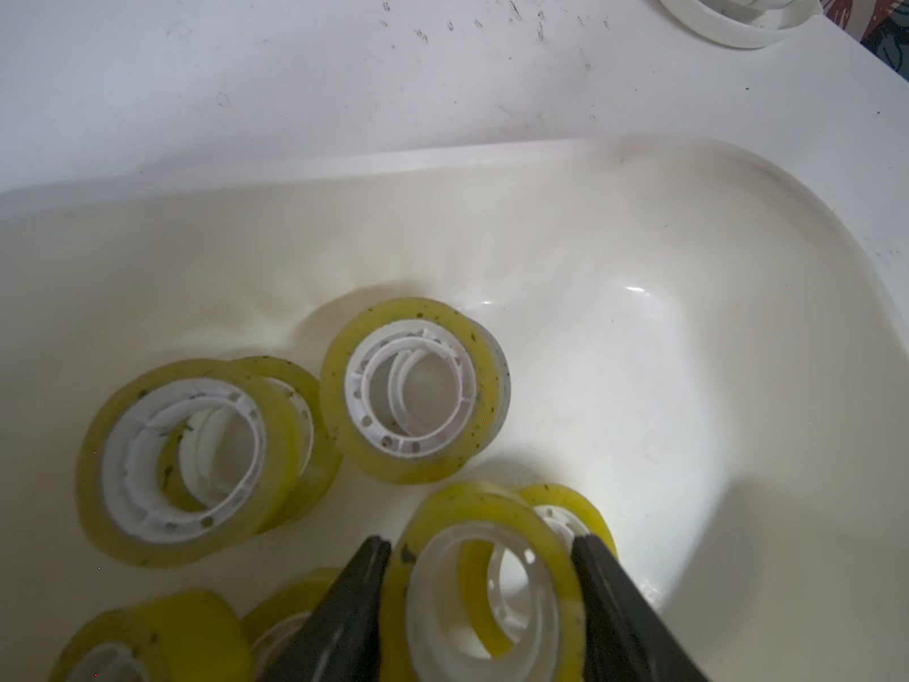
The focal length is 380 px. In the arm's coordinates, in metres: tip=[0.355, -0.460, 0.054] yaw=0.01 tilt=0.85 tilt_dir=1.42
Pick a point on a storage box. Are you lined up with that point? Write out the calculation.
Storage box: pixel (712, 354)
Going straight down, the gripper lands at: (483, 549)
Error right in the picture ≈ 0.104 m
Error up in the picture ≈ 0.063 m
Picture right, in the arm's axes = (cos(yaw), sin(yaw)) = (cos(0.01), sin(0.01)) = (1.000, 0.010)
Picture up, in the arm's axes = (-sin(yaw), cos(yaw)) = (-0.010, 1.000)
Move = error right × picture right + error up × picture up = 0.104 × (1.000, 0.010) + 0.063 × (-0.010, 1.000) = (0.103, 0.064) m
Goal = tip + move = (0.355, -0.460) + (0.103, 0.064) = (0.458, -0.396) m
Length of the move = √(0.103² + 0.064²) = 0.121 m
Lined up (within 0.02 m)? 0.121 ≥ 0.02, so no
